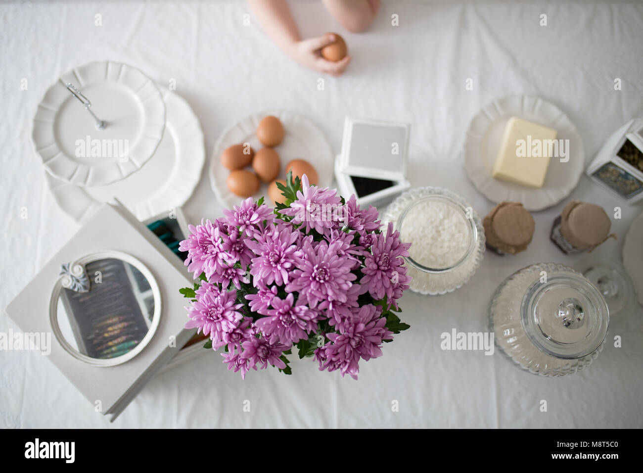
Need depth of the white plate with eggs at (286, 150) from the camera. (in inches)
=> Roughly 31.4 in
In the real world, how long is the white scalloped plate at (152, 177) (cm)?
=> Roughly 25.5 cm
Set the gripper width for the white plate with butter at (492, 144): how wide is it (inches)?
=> Roughly 7.9 in
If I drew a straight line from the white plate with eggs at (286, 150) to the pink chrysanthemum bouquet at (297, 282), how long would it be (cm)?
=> Roughly 39.6 cm
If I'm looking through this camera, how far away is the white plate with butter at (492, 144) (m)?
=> Roughly 0.785 m
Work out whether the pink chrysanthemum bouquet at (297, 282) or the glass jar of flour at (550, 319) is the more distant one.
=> The glass jar of flour
